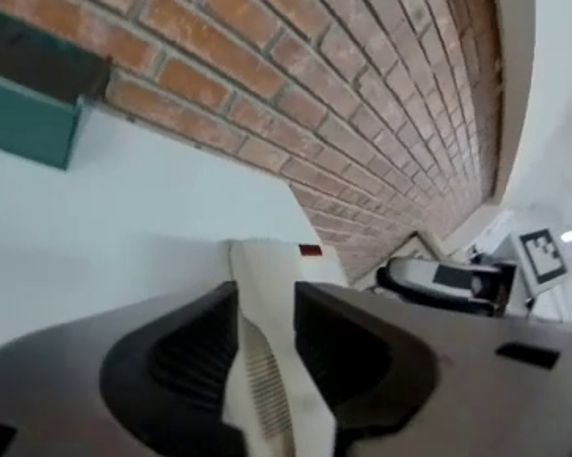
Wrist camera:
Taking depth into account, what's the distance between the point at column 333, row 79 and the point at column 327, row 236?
about 59.3 cm
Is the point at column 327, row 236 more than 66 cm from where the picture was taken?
yes
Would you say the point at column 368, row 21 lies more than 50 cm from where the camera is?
no
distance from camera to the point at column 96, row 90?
about 18.0 cm
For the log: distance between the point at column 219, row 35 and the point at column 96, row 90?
about 17.2 cm
